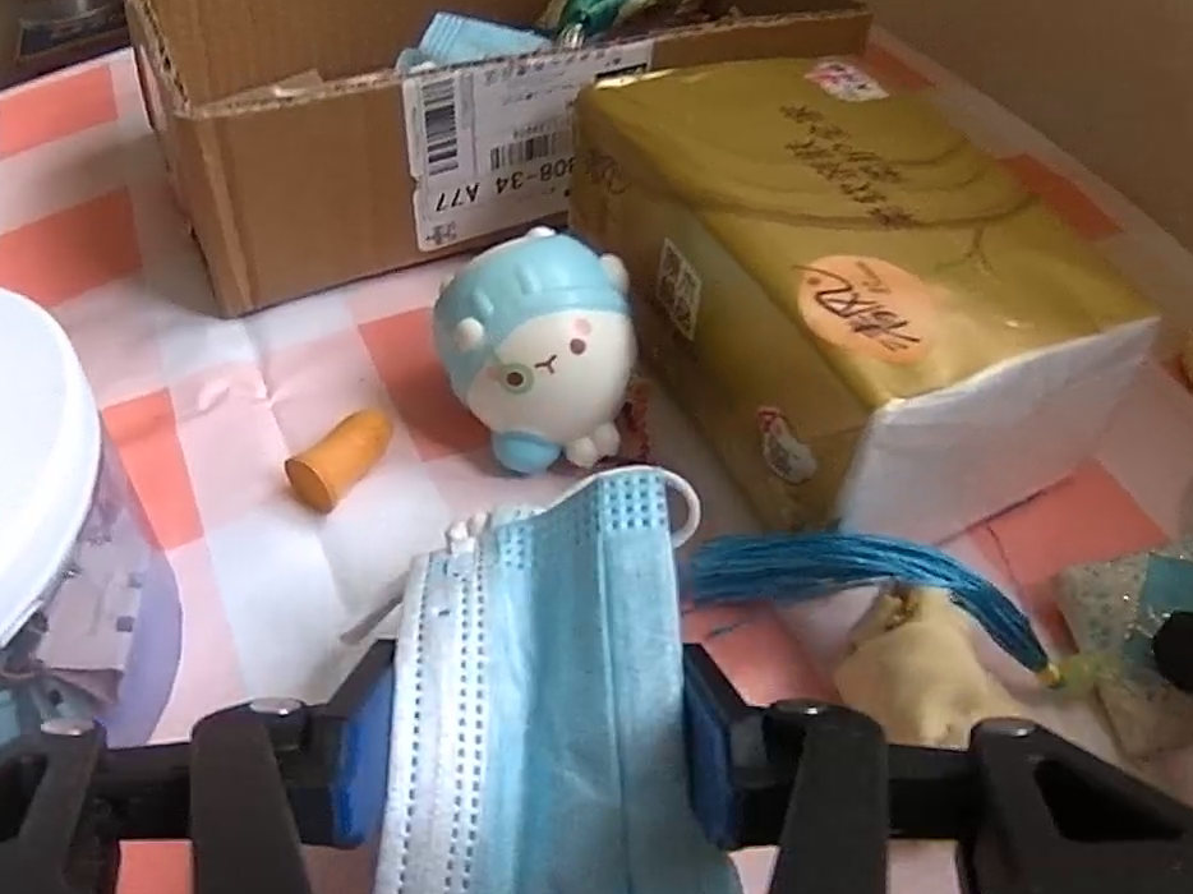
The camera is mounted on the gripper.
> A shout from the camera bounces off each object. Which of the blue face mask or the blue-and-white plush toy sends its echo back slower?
The blue-and-white plush toy.
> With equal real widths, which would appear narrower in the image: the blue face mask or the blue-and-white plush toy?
The blue-and-white plush toy.
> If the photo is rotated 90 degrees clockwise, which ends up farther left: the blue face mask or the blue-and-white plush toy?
The blue face mask.
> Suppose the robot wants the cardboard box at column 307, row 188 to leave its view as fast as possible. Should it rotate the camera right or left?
Right.
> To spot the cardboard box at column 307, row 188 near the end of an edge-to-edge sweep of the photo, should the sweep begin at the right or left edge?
Right.
